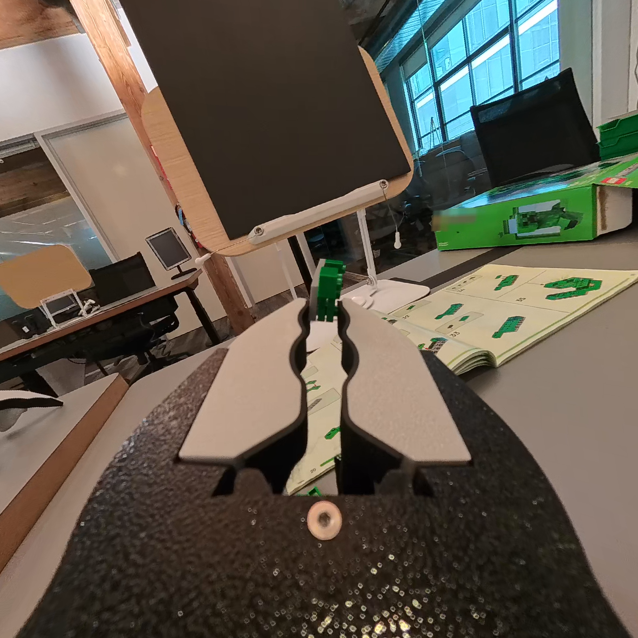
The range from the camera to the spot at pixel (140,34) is 37 cm.
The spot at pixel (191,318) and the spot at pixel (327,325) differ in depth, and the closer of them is the spot at pixel (327,325).
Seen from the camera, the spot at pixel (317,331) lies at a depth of 43 cm.
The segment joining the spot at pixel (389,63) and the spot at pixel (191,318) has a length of 546 cm.
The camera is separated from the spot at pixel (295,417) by 7 cm.
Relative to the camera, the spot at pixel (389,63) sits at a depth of 502 cm.
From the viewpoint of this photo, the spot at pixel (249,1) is 39 cm away.
